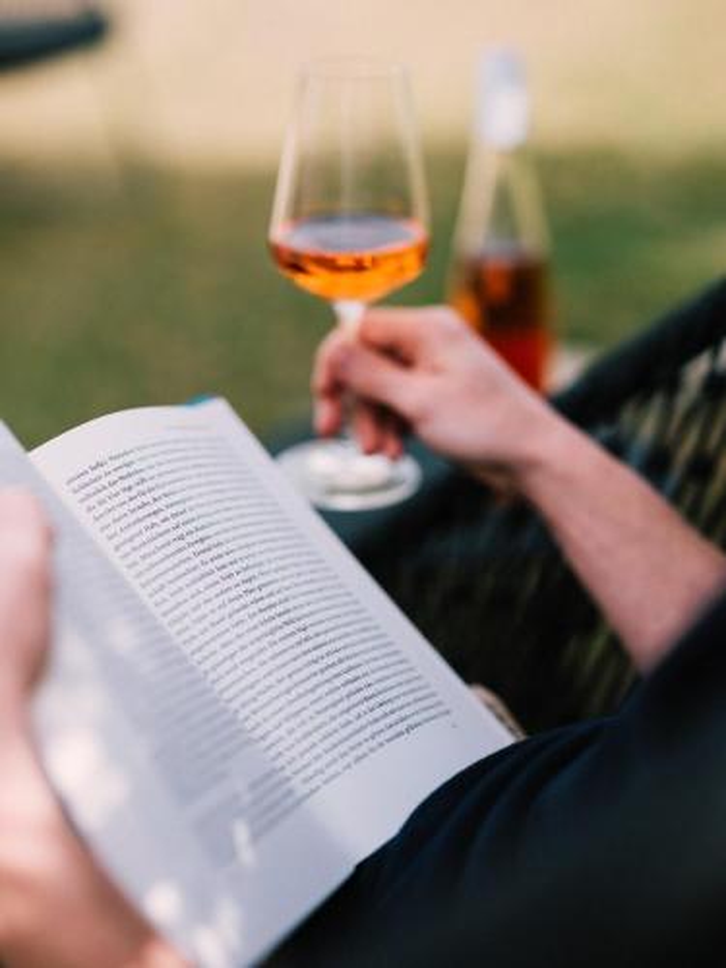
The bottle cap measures 3.0 cm across.
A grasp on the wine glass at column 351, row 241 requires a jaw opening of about 8.2 cm.
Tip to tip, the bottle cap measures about 6.0 cm.
